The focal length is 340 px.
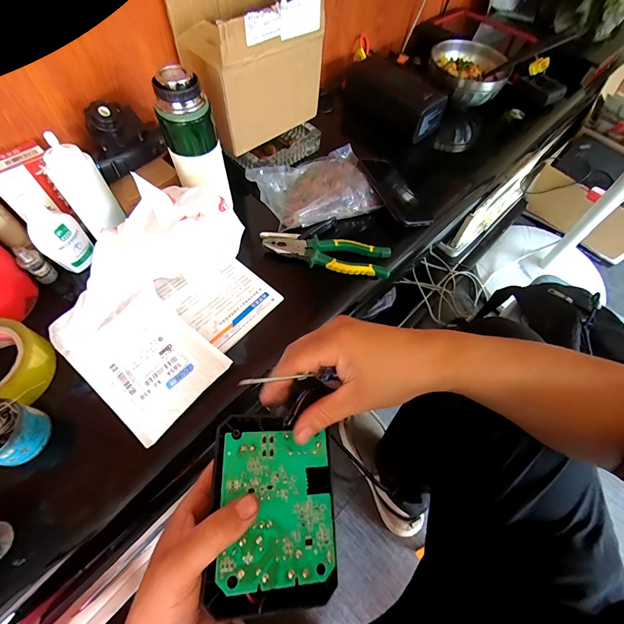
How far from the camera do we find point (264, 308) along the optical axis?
1.567 feet

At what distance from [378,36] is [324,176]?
50.3 cm

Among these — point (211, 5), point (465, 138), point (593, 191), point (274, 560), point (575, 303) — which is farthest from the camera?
point (593, 191)

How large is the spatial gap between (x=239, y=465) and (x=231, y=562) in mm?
60

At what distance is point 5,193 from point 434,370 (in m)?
0.531

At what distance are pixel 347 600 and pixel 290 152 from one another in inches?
32.72

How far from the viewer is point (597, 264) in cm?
99.2

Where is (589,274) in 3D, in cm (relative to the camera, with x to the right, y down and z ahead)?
(86.1, -11.6, 100.5)

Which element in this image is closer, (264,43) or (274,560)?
(274,560)

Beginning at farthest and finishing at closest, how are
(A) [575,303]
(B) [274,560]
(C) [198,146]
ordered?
1. (A) [575,303]
2. (C) [198,146]
3. (B) [274,560]

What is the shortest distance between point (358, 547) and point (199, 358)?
1.766 ft

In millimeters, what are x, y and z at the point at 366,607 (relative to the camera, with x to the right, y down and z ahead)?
(103, 549, 642)

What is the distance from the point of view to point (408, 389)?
0.270m

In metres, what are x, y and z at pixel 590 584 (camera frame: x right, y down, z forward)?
(0.255, 0.249, 0.305)

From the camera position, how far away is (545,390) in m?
0.276

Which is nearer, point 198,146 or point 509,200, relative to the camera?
point 198,146

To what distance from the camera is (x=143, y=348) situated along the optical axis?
430mm

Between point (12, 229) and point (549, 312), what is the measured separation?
0.856 m

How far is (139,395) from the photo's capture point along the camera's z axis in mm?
409

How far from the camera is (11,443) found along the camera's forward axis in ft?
1.157

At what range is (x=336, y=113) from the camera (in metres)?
0.745

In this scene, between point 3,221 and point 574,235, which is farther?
point 574,235

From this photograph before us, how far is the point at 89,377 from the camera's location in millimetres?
425
